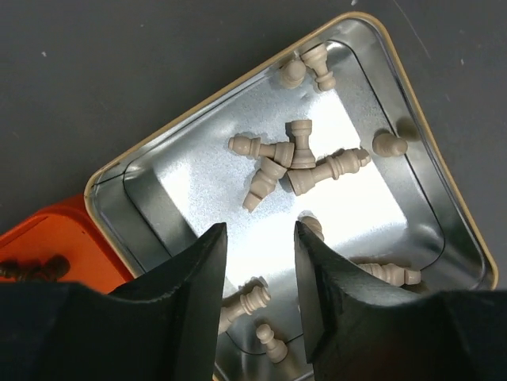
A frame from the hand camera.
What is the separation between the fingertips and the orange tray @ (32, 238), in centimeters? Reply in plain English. I estimate 18.2 cm.
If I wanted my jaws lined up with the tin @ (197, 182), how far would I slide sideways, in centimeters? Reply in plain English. 4.4 cm to the left.
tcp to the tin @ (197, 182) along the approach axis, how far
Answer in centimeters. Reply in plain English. The tin @ (197, 182): 6.2 cm.
